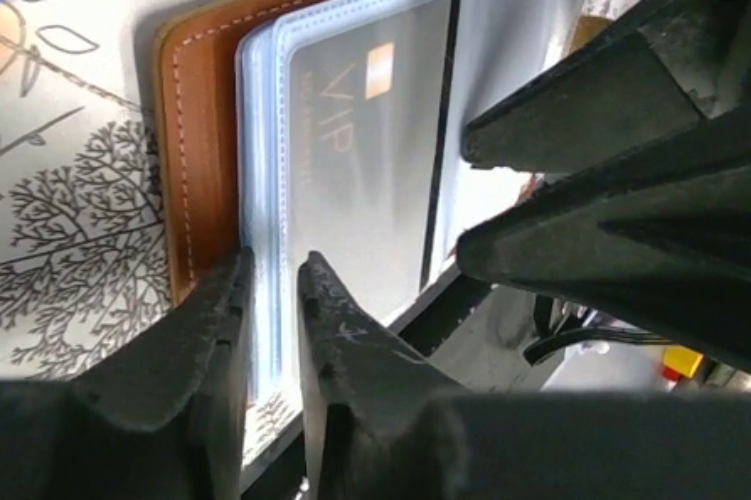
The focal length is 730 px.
By how much should the gripper move forward to bring its tips level with the grey credit card at 371,74?
Answer:
About 3.9 centimeters.
I need to center on the grey credit card at 371,74. Shift left or right?
Answer:
Right.
